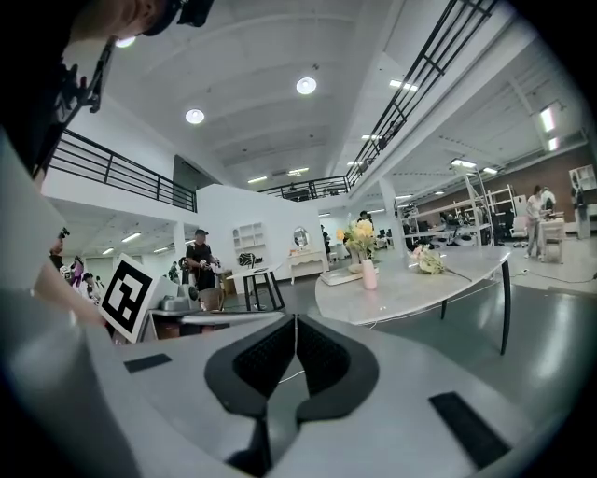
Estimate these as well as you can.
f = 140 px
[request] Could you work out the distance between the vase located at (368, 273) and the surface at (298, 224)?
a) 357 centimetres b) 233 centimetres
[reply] a)
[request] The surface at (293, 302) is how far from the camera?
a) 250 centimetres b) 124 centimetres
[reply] a)
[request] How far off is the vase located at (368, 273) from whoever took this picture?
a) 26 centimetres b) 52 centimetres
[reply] b)
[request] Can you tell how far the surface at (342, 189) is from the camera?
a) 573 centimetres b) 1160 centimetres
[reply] a)
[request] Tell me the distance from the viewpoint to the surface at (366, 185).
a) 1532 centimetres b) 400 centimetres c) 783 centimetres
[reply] b)
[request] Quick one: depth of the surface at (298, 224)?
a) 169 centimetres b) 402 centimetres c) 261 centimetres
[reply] b)
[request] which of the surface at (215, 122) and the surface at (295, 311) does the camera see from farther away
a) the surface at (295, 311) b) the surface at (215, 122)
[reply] b)
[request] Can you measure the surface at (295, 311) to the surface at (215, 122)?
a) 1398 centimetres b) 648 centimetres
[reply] b)
